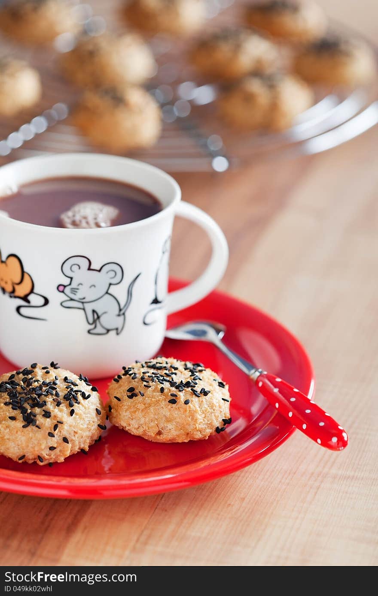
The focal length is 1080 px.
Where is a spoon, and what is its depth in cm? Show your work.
Location: (271, 388)
Edge pixels: (183, 324), (346, 444)
Size in pixels = sqrt((346 - 183)^2 + (444 - 324)^2) = 202 px
Actual size: about 9.1 cm
Depth = focal length * actual size / size in pixels = 1080 * 9.1 / 202 = 48.7 cm
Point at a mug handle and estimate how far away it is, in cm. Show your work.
Location: (212, 266)
Edge pixels: (193, 303), (208, 215)
Size in pixels = sqrt((208 - 193)^2 + (303 - 215)^2) = 89 px
Actual size: about 4.7 cm
Depth = focal length * actual size / size in pixels = 1080 * 4.7 / 89 = 57.0 cm
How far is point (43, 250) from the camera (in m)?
0.497
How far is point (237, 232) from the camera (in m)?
0.735
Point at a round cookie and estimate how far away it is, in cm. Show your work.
Location: (169, 400)
Edge pixels: (108, 395), (229, 405)
Size in pixels = sqrt((229 - 108)^2 + (405 - 395)^2) = 121 px
Actual size: about 5.4 cm
Depth = focal length * actual size / size in pixels = 1080 * 5.4 / 121 = 48.2 cm
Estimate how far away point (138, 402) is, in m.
0.480
